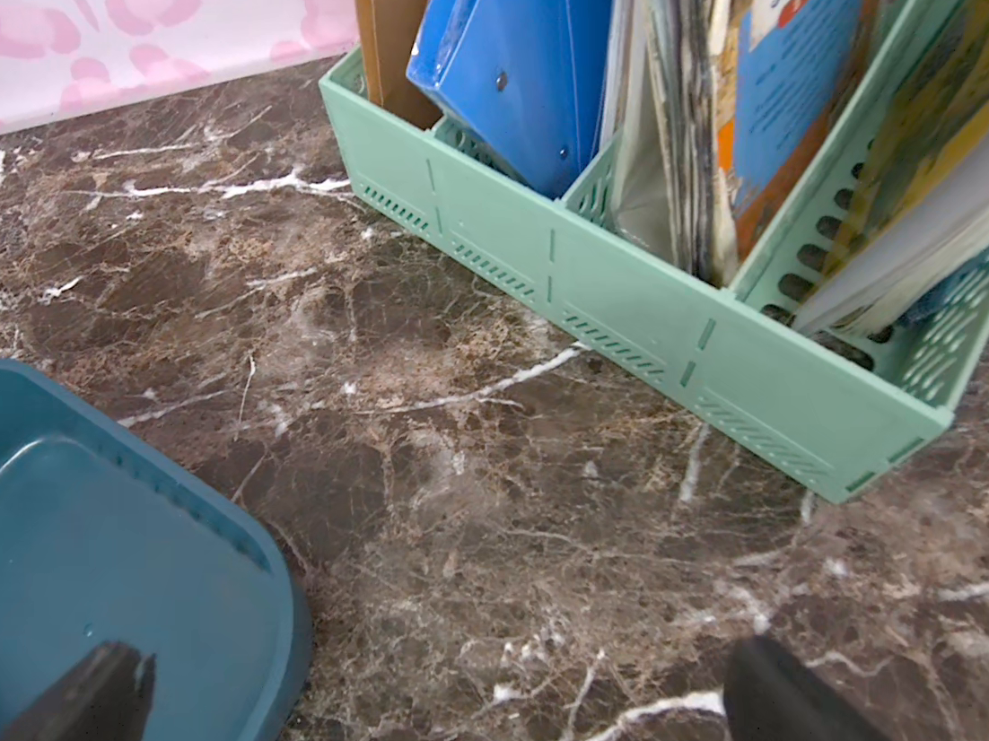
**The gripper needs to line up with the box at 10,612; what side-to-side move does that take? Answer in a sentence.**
The left/right gap between the gripper fingers and the box at 10,612 measures 220 mm to the left.

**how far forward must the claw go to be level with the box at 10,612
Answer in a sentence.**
The remaining forward travel before the fingers are even with the box at 10,612 is 157 mm.

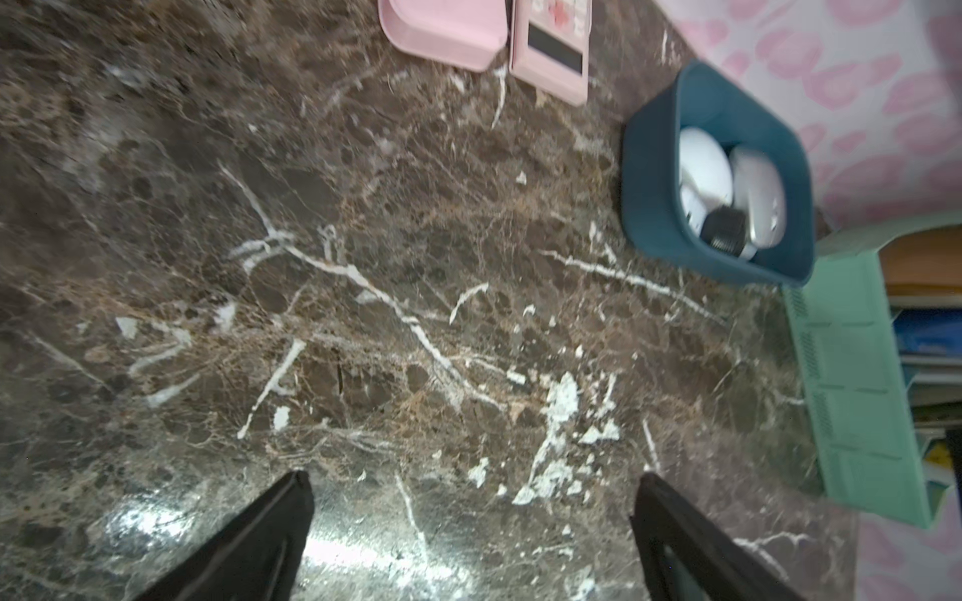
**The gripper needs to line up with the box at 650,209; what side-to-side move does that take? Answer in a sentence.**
The left/right gap between the gripper fingers and the box at 650,209 measures 157 mm to the right.

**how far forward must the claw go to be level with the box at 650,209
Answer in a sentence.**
The remaining forward travel before the fingers are even with the box at 650,209 is 232 mm.

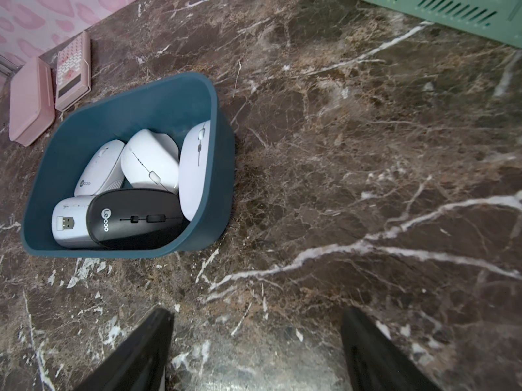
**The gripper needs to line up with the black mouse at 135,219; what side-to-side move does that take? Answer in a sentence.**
The left/right gap between the gripper fingers and the black mouse at 135,219 measures 116 mm to the left.

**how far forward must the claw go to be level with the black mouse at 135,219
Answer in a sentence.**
The remaining forward travel before the fingers are even with the black mouse at 135,219 is 119 mm.

